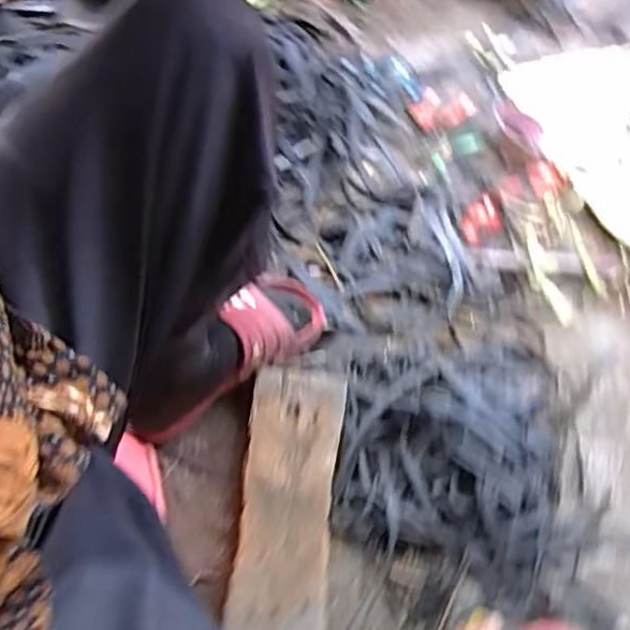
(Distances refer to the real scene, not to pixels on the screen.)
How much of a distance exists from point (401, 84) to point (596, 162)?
33.7 cm

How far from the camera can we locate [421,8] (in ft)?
3.850

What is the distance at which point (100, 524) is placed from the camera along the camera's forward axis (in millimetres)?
499

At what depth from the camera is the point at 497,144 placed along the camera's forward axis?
3.394 feet

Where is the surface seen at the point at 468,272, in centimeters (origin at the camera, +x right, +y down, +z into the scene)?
(22.1, -6.1, 93.6)

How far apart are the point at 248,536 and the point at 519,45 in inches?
36.72

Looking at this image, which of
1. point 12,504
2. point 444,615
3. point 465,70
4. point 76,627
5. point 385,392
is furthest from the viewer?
point 465,70

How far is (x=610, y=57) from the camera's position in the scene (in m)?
1.107

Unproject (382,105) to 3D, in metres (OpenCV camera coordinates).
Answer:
(0.110, -0.338, 1.067)

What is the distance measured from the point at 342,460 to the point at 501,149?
1.853ft

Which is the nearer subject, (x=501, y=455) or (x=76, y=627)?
(x=76, y=627)

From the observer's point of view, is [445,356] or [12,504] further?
[445,356]

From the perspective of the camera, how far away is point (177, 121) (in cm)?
54.0

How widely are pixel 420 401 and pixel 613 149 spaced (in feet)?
1.858

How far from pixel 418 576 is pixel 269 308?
0.353 m

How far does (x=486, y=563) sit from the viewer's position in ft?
2.399

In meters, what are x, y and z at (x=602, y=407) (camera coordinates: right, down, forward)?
(0.364, 0.117, 0.812)

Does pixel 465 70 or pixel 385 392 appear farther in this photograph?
pixel 465 70

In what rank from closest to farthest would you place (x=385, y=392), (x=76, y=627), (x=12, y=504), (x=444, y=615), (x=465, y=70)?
(x=12, y=504) → (x=76, y=627) → (x=444, y=615) → (x=385, y=392) → (x=465, y=70)

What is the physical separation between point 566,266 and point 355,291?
320mm

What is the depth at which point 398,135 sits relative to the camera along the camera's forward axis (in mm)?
1062

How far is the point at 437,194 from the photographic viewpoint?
39.42 inches

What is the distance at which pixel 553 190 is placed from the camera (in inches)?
39.65
